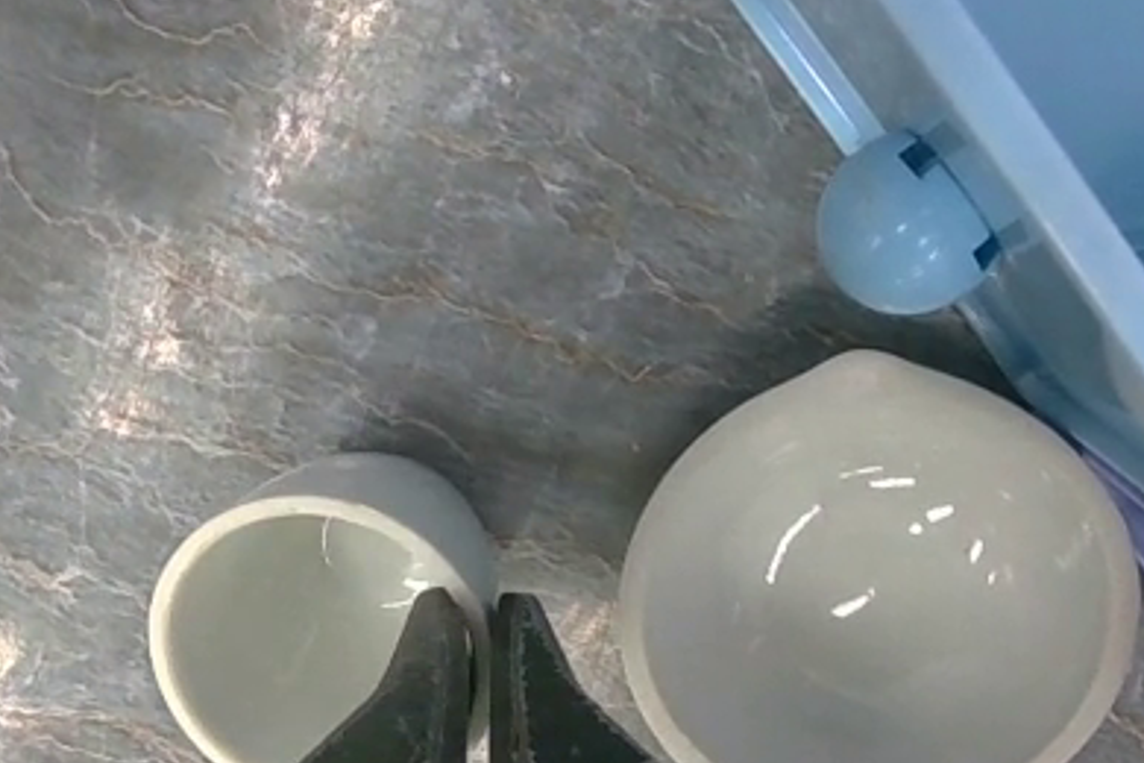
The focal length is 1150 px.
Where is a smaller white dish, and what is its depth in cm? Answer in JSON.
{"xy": [881, 588], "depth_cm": 15.5}
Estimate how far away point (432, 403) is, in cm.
17.1
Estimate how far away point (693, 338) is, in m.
0.164
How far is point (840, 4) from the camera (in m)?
0.102
